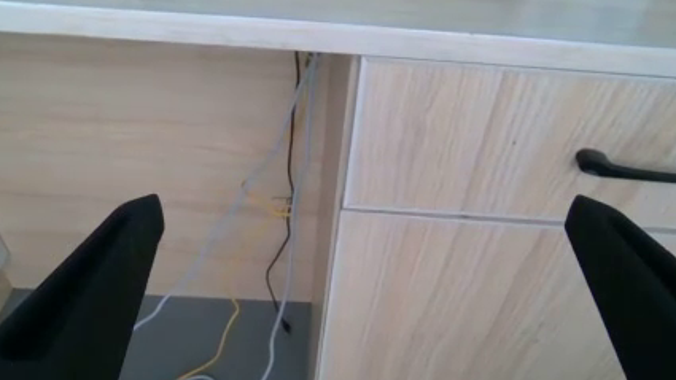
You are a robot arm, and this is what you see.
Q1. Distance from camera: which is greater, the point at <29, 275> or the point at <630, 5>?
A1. The point at <29, 275> lies farther out.

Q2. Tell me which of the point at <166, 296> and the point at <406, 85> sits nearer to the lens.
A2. Looks like the point at <406, 85>.

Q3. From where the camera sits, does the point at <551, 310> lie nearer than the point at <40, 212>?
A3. Yes

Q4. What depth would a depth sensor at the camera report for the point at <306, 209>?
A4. The depth is 109.3 centimeters.

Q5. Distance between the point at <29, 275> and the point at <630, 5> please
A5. Somewhere around 133.0 centimeters.

